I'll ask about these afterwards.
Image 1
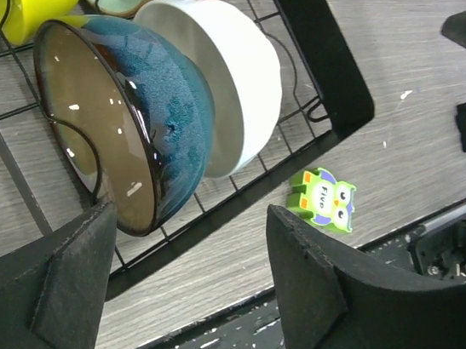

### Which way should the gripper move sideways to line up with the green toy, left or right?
right

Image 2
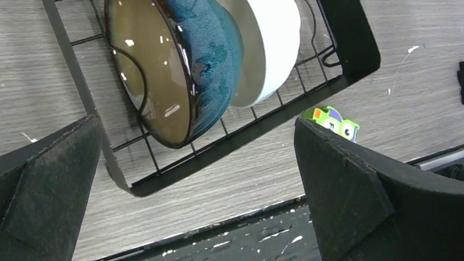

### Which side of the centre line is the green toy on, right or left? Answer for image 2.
right

